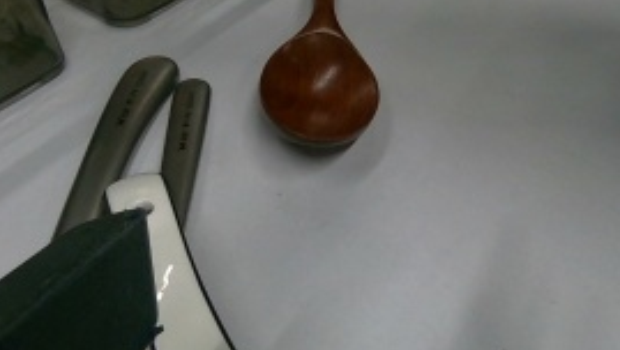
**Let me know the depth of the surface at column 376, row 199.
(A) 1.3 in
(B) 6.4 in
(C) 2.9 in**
B

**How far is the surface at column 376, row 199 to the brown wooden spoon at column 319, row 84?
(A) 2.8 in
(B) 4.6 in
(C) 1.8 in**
C

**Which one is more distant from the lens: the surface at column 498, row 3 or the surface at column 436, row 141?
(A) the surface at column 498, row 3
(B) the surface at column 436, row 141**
A

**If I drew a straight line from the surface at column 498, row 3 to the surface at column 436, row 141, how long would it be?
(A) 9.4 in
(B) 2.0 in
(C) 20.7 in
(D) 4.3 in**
D

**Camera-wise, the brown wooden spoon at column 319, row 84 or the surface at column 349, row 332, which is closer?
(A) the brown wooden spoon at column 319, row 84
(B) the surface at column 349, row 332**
B

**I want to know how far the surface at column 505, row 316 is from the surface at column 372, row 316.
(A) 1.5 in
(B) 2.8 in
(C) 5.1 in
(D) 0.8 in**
A

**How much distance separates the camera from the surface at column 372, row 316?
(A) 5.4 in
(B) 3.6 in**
A

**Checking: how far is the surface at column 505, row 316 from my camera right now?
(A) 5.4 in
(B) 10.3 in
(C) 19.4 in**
A

